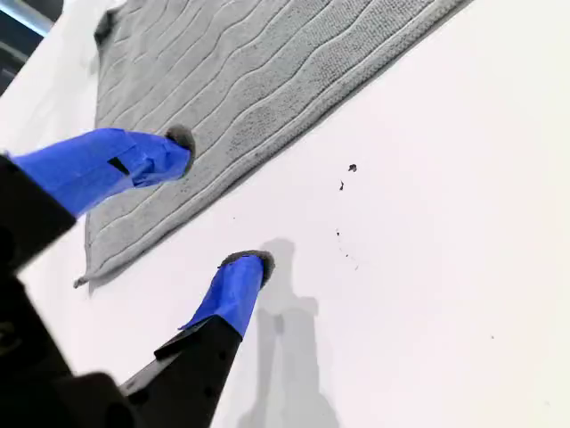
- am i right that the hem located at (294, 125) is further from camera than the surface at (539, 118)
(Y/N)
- Y
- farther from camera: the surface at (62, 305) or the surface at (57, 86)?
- the surface at (57, 86)
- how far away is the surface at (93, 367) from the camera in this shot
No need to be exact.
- 19 centimetres
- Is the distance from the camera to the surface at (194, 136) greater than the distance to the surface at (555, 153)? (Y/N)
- Y
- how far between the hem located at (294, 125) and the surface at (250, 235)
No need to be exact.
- 5 centimetres
